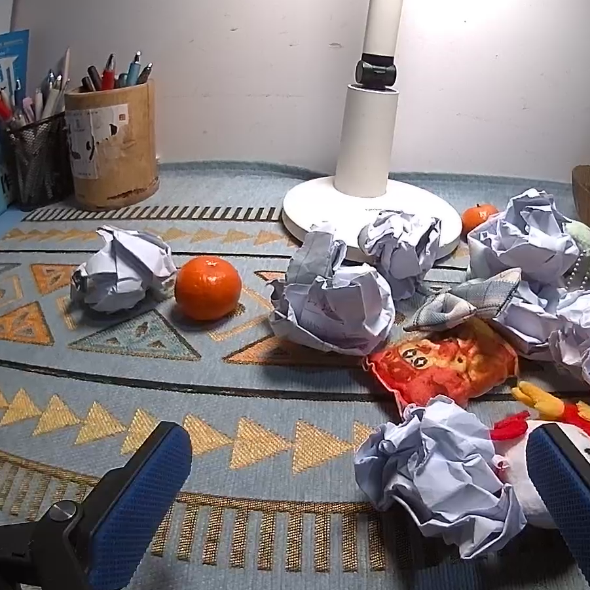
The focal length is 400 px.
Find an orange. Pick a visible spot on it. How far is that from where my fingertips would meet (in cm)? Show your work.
Where the fingertips would meet: at (355, 414), depth ≈ 13.1 cm
Orange: at (209, 284), depth ≈ 21.3 cm
Ahead = object depth − fingertip depth = 21.3 − 13.1 = 8.2 cm
Right of the fingertips ≈ -8.1 cm
Down from the fingertips ≈ -4.8 cm
Distance = √(ahead² + right² + down²) = √(8.2² + (-8.1)² + (-4.8)²) = 12.5 cm
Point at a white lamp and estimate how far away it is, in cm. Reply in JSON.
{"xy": [347, 198], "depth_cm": 35.3}
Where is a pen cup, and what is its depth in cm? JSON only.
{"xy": [110, 124], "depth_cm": 28.7}
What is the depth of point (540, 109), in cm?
38.2
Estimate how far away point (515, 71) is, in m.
0.36
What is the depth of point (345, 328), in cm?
18.9
